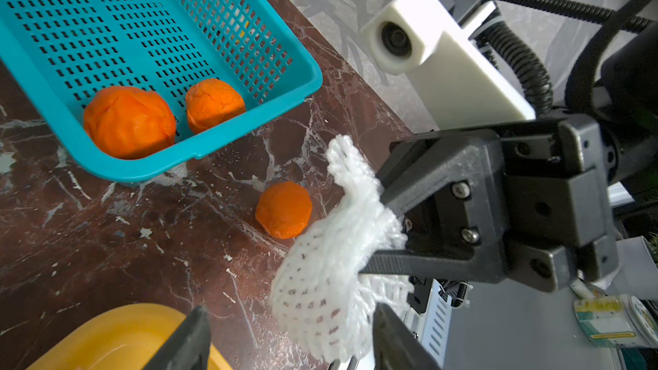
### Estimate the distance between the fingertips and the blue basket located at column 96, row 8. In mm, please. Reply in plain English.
The gap between the jaw tips and the blue basket located at column 96, row 8 is about 410 mm.

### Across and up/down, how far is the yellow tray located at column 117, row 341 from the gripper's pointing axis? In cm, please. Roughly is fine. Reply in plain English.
The sideways and vertical offset from the gripper's axis to the yellow tray located at column 117, row 341 is 11 cm to the left and 9 cm down.

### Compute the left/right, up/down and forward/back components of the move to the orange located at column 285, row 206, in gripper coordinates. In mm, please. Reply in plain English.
In the end effector's own frame, reaching the orange located at column 285, row 206 takes a move of 5 mm to the left, 70 mm down and 166 mm forward.

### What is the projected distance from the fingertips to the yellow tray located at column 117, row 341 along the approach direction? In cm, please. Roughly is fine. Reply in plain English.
The approach depth from the fingertips to the yellow tray located at column 117, row 341 is about 5 cm.

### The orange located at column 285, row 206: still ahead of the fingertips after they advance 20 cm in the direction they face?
No

